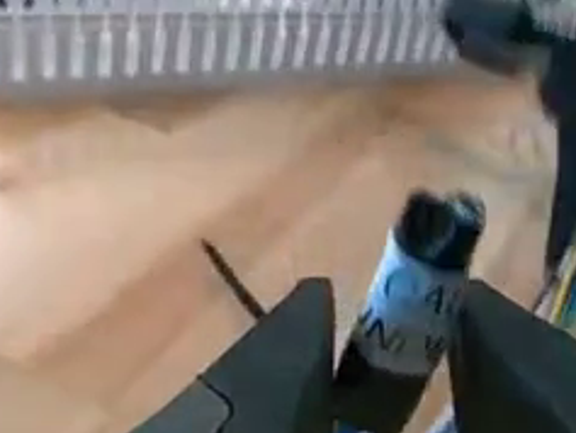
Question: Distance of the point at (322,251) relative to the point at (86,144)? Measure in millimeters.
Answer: My estimate is 133 mm.

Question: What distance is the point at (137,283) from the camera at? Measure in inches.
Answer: The camera is 11.9 in from the point at (137,283).

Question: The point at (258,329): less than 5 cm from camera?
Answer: no

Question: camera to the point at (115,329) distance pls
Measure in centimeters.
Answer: 28.0 cm, roughly.

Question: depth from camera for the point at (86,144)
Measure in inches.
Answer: 15.0 in or so.

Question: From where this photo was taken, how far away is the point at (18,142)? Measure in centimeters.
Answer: It's roughly 37.8 cm from the lens.

